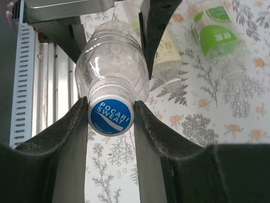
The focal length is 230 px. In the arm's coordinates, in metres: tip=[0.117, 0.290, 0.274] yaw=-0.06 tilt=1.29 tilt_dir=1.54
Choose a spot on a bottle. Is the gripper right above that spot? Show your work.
Bottle: pixel (111, 61)
Spot straight below the gripper: (112, 104)
Gap right in the image: about -0.002 m
Gap up in the image: about 0.038 m
Image right, in the arm's axes = (cos(yaw), sin(yaw)) = (cos(-0.06), sin(-0.06)) = (0.998, -0.060)
Image up, in the arm's axes = (-sin(yaw), cos(yaw)) = (0.060, 0.998)
Move = gap right * image right + gap up * image up = -0.002 * (0.998, -0.060) + 0.038 * (0.060, 0.998) = (0.000, 0.038) m
Target = tip + move = (0.117, 0.290) + (0.000, 0.038) = (0.117, 0.328) m
Distance to move = sqrt(0.000^2 + 0.038^2) = 0.038 m
Lined up (within 0.02 m)? 0.038 >= 0.02, so no
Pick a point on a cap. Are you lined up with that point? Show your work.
Cap: pixel (110, 114)
Spot straight below the gripper: (112, 104)
Gap right in the image: about -0.001 m
Gap up in the image: about -0.008 m
Image right, in the arm's axes = (cos(yaw), sin(yaw)) = (cos(-0.06), sin(-0.06)) = (0.998, -0.060)
Image up, in the arm's axes = (-sin(yaw), cos(yaw)) = (0.060, 0.998)
Move = gap right * image right + gap up * image up = -0.001 * (0.998, -0.060) + (-0.008) * (0.060, 0.998) = (-0.001, -0.008) m
Target = tip + move = (0.117, 0.290) + (-0.001, -0.008) = (0.116, 0.282) m
Distance to move = sqrt((-0.001)^2 + (-0.008)^2) = 0.008 m
Lined up (within 0.02 m)? 0.008 < 0.02, so yes
